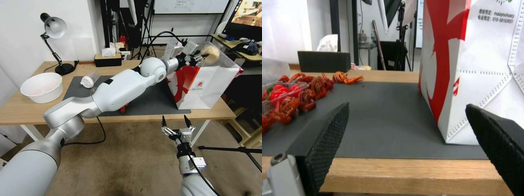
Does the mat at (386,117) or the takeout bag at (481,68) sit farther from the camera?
The mat.

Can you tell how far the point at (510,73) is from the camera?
~21.1 cm.

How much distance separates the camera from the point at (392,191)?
~18.4 cm.

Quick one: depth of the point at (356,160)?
~20.7 cm.

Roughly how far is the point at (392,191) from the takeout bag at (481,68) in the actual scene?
~18.6 cm.

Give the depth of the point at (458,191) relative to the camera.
~17.9 cm.

